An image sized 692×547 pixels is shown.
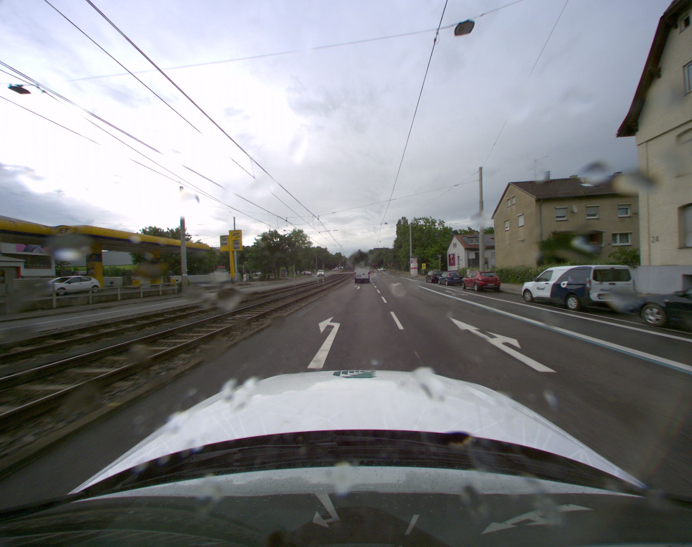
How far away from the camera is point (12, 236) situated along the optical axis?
18409 mm

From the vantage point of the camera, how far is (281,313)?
32.5 feet

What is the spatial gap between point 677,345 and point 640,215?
12219 mm

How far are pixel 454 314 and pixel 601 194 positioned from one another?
88.0ft

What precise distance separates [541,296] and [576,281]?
2058 mm

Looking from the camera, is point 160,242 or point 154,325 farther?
point 160,242

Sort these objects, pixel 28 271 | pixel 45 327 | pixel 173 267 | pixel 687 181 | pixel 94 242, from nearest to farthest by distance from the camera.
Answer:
pixel 45 327 → pixel 687 181 → pixel 94 242 → pixel 28 271 → pixel 173 267

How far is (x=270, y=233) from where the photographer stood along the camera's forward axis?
204ft

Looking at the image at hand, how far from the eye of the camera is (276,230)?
2545 inches

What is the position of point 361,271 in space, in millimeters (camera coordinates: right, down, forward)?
(1333, -39, 34021)

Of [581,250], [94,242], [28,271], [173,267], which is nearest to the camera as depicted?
[581,250]

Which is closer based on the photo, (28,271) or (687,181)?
(687,181)

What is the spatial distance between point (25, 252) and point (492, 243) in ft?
248

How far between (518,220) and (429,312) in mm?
25728

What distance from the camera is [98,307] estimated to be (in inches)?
633

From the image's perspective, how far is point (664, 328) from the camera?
6606 millimetres

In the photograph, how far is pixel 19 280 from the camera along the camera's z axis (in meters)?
23.6

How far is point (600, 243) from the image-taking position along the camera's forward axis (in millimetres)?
23906

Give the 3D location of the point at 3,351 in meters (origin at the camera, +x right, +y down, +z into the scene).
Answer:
(-8.02, 1.81, 5.98)

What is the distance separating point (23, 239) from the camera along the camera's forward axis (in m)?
20.5

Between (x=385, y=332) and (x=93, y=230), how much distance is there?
83.8ft

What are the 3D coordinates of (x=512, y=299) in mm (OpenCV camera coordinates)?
(8577, 1457, 13761)

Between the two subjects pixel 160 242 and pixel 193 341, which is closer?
pixel 193 341
